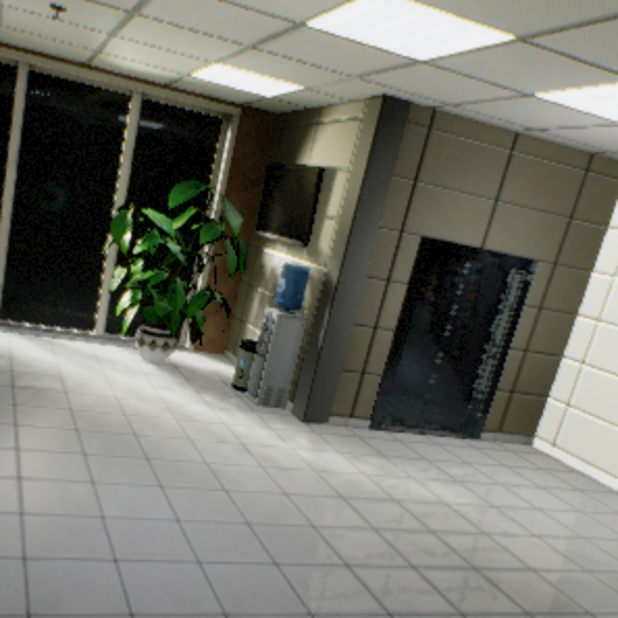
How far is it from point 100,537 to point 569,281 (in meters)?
6.27

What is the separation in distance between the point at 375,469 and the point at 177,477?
2.08m

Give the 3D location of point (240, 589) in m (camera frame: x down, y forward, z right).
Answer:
(1.57, 3.54, -0.39)

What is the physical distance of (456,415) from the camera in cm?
809

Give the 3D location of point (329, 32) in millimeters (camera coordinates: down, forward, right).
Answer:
(-1882, 4964, 90)

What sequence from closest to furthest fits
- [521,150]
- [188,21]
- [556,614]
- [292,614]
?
1. [292,614]
2. [556,614]
3. [188,21]
4. [521,150]

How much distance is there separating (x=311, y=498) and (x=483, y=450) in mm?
3243

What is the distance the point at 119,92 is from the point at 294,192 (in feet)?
8.50

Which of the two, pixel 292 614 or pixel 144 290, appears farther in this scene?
pixel 144 290

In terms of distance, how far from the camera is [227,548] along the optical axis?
3.97 meters

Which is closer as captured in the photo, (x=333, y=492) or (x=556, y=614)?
(x=556, y=614)

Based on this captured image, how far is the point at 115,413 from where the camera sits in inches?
232

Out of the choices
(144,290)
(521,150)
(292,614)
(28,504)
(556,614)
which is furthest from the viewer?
(144,290)

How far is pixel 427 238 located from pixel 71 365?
13.2ft

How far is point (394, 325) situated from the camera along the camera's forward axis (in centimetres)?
732

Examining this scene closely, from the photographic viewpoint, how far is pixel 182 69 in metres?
7.24

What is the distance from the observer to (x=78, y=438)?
508cm

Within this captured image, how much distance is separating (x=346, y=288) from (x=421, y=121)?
1717 mm

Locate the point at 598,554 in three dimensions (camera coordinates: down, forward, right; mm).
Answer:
(1954, 5485, 2213)

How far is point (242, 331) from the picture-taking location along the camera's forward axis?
355 inches

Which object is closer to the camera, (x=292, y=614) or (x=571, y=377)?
(x=292, y=614)

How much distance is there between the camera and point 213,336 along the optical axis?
368 inches

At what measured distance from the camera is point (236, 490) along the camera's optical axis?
16.0ft
